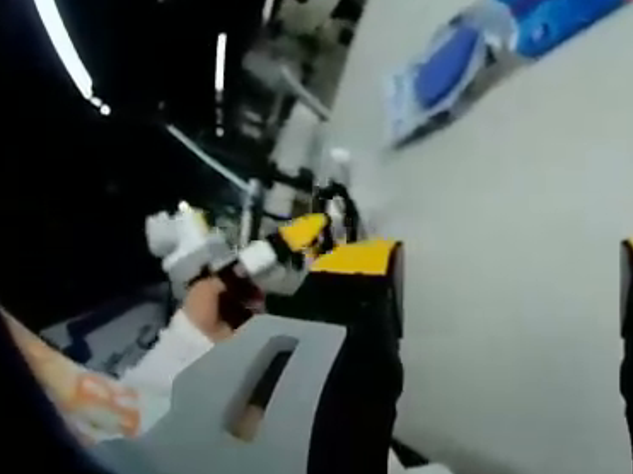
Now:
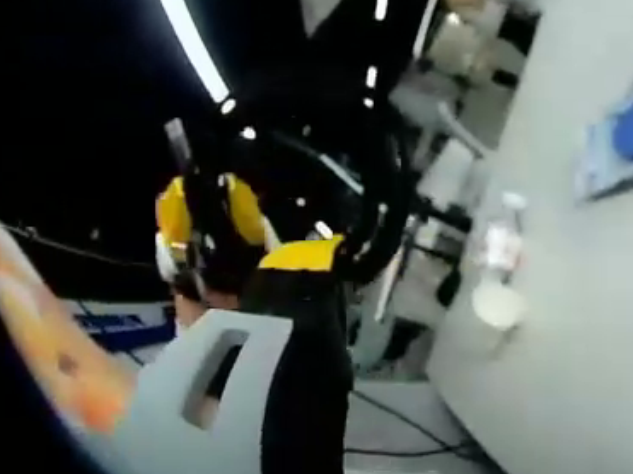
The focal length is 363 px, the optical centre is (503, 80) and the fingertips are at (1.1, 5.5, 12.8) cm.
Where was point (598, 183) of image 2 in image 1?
[400, 130]
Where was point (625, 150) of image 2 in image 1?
[423, 98]
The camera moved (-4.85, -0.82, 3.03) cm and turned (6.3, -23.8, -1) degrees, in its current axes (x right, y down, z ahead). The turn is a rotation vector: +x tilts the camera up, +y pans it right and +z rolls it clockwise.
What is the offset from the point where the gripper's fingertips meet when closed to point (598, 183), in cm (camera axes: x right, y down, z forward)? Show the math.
In image 1: (400, 130)
Lens distortion: too large to triangulate
Estimated depth ≈ 36.9 cm
Right of the camera ≈ 10.1 cm
Down from the camera ≈ 11.0 cm
Offset = (right, down, depth) − fingertips = (10.1, 11.0, 36.9) − (1.1, 5.5, 12.8) = (9.0, 5.5, 24.1) cm
If I closed now, would that point be between the fingertips? no
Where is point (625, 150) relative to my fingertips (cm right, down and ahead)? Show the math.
In image 1: (423, 98)
Lens distortion: too large to triangulate
Estimated depth ≈ 34.4 cm
Right of the camera ≈ 12.2 cm
Down from the camera ≈ 7.0 cm
Offset = (right, down, depth) − fingertips = (12.2, 7.0, 34.4) − (1.1, 5.5, 12.8) = (11.1, 1.5, 21.6) cm
If I closed now, would that point be between the fingertips? no
